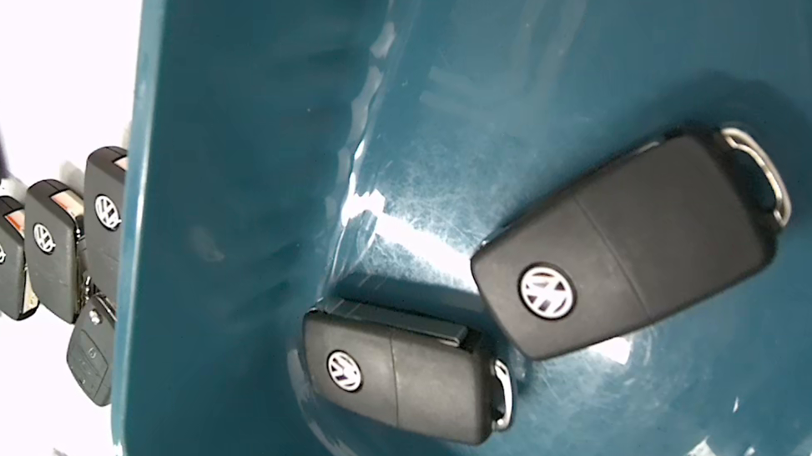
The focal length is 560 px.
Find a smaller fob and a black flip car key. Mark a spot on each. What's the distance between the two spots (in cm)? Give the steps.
Smaller fob: at (108, 160), depth ≈ 21.1 cm
Black flip car key: at (653, 233), depth ≈ 11.7 cm
Offset in the image plane ≈ 16.6 cm
Depth offset = 21.1 - 11.7 = 9.4 cm
Straight-line distance = √(offset in the image plane² + depth offset²) = √(16.6² + 9.4²) = 19.1 cm
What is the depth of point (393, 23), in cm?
14.6
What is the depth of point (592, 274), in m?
0.12
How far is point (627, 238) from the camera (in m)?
0.12
